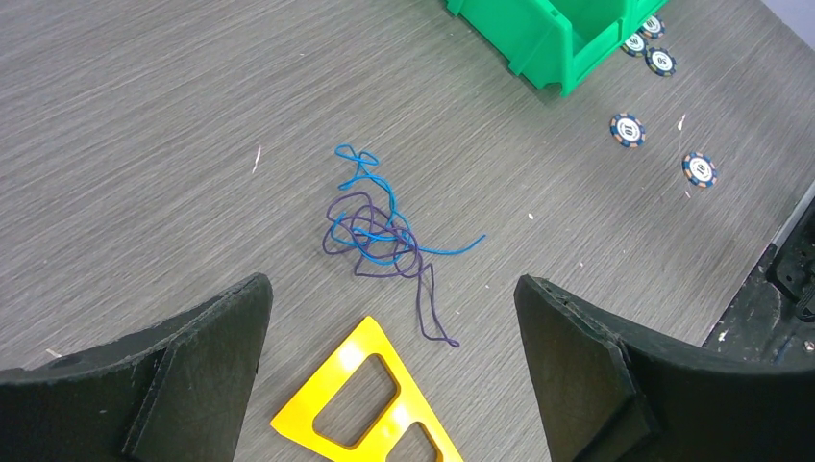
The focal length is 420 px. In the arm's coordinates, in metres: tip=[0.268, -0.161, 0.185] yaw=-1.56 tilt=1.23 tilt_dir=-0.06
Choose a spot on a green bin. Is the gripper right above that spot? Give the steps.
Green bin: at (555, 36)
Spot straight below the gripper: (357, 334)
Error right in the picture ≈ 0.161 m
Error up in the picture ≈ 0.252 m
Picture right, in the arm's axes = (cos(yaw), sin(yaw)) = (cos(-1.56), sin(-1.56)) = (0.011, -1.000)
Picture up, in the arm's axes = (-sin(yaw), cos(yaw)) = (1.000, 0.011)
Move = error right * picture right + error up * picture up = 0.161 * (0.011, -1.000) + 0.252 * (1.000, 0.011) = (0.254, -0.158) m
Goal = tip + move = (0.268, -0.161) + (0.254, -0.158) = (0.522, -0.319) m
Length of the move = sqrt(0.254^2 + (-0.158)^2) = 0.299 m
Lined up (within 0.02 m)? 0.299 >= 0.02, so no
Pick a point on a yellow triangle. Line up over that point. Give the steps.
Yellow triangle: at (408, 409)
Spot straight below the gripper: (357, 334)
Error right in the picture ≈ 0.038 m
Error up in the picture ≈ -0.050 m
Picture right, in the arm's axes = (cos(yaw), sin(yaw)) = (cos(-1.56), sin(-1.56)) = (0.011, -1.000)
Picture up, in the arm's axes = (-sin(yaw), cos(yaw)) = (1.000, 0.011)
Move = error right * picture right + error up * picture up = 0.038 * (0.011, -1.000) + (-0.050) * (1.000, 0.011) = (-0.050, -0.039) m
Goal = tip + move = (0.268, -0.161) + (-0.050, -0.039) = (0.218, -0.200) m
Length of the move = sqrt((-0.050)^2 + (-0.039)^2) = 0.063 m
Lined up before the move (within 0.02 m)? 0.063 >= 0.02, so no
